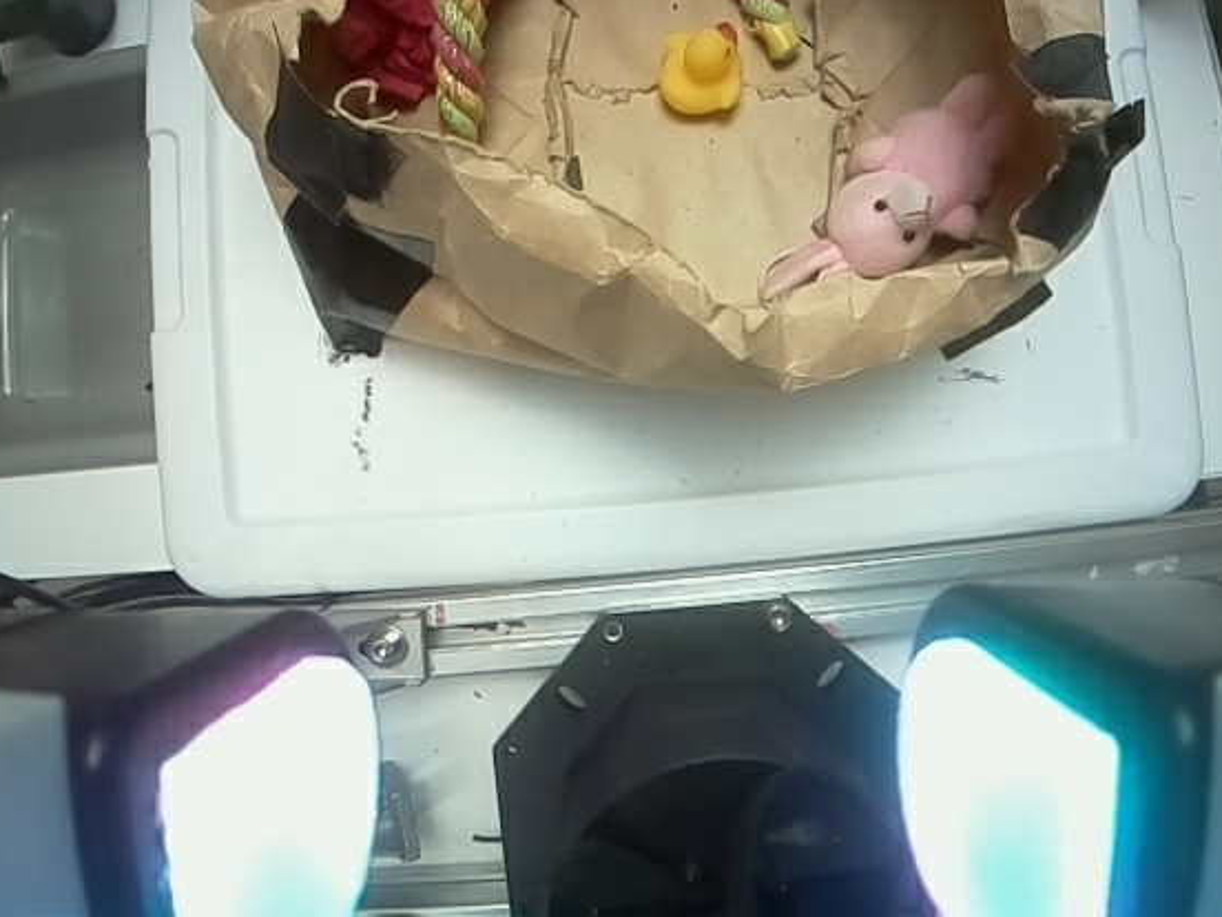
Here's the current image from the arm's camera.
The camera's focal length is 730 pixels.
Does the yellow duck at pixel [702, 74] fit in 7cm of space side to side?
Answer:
yes
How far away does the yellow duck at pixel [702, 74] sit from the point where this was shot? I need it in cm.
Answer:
28.3cm
